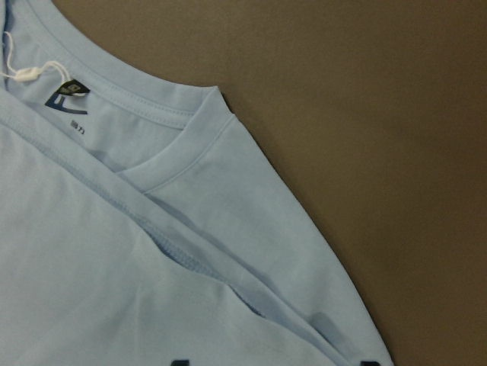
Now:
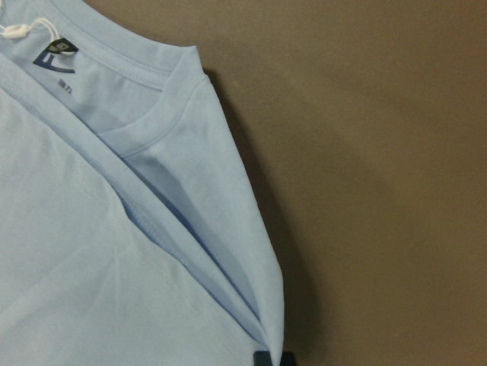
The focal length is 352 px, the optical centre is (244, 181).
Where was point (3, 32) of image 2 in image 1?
[14, 76]
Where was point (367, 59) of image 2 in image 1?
[381, 91]
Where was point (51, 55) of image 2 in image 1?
[62, 96]
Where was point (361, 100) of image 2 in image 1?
[378, 131]
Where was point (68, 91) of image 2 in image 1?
[81, 132]
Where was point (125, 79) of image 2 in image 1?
[141, 119]
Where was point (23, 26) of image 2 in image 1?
[34, 69]
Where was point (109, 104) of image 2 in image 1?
[123, 144]
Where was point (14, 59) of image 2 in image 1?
[25, 101]
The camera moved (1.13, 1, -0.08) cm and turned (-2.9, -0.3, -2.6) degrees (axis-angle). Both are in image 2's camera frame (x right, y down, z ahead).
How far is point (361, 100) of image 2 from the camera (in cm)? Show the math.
In image 1: (378, 131)
Lens distortion: small
Without the rotation = (378, 131) rotated by (2.9, 0.3, 2.6) degrees = (384, 119)
Parallax in x = 384 - 361 = 23 px
Pixels from centre = 384 - 244 = 140 px
Depth = (focal length * move right - pixels from centre * move ahead) / parallax = (352 * 1.13 - 140 * (-0.08)) / 23 = (397.76 - (-11.2)) / 23 = 408.96 / 23 = 17.8 cm
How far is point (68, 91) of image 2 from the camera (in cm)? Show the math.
In image 1: (81, 132)
Lens distortion: small
Without the rotation = (81, 132) rotated by (2.9, 0.3, 2.6) degrees = (85, 106)
Parallax in x = 85 - 68 = 17 px
Pixels from centre = 85 - 244 = -159 px
Depth = (focal length * move right - pixels from centre * move ahead) / parallax = (352 * 1.13 - (-159) * (-0.08)) / 17 = (397.76 - 12.72) / 17 = 385.04 / 17 = 22.6 cm
